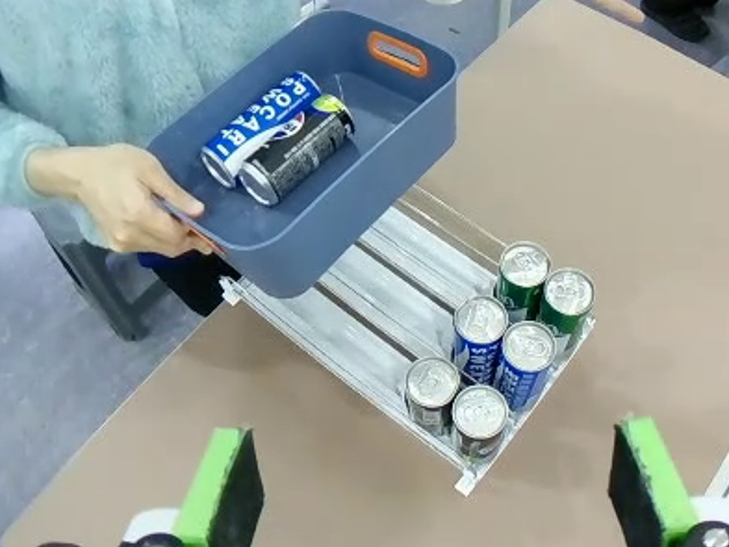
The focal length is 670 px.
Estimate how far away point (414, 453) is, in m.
0.704
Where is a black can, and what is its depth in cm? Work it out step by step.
Location: (295, 152)
Opposite edges: (249, 193), (345, 109)
Span in the image = √((345 − 249)² + (193 − 109)²) = 128 px
Actual span ≈ 12.8 cm
Depth = focal length × actual span / span in the image = 670 × 12.8 / 128 = 67.0 cm
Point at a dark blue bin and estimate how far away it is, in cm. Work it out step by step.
Location: (394, 82)
Opposite edges: (208, 237), (409, 36)
Span in the image = √((409 − 208)² + (237 − 36)²) = 284 px
Actual span ≈ 29.0 cm
Depth = focal length × actual span / span in the image = 670 × 29.0 / 284 = 68.4 cm
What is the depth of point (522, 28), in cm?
106.6
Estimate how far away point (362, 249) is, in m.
0.837
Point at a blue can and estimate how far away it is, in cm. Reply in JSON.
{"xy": [225, 152], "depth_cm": 64.2}
